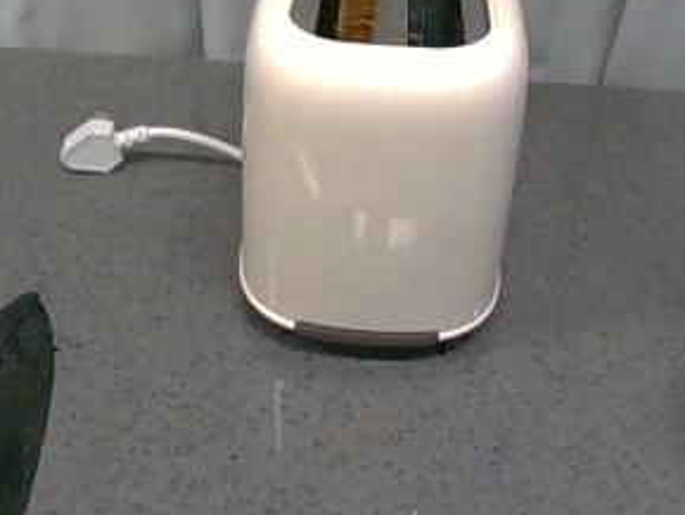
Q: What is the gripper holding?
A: Nothing that can be seen
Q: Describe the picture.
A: A cream toaster with something brown in its slot stands on a grey speckled surface, with its white plug lying to the left and a dark pointed shape at the left edge.
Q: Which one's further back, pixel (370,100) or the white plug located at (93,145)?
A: The white plug located at (93,145)
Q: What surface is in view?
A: A grey speckled surface
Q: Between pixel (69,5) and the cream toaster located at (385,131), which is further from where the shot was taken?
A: Pixel (69,5)
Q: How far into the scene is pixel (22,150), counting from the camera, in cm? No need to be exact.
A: 61 centimetres
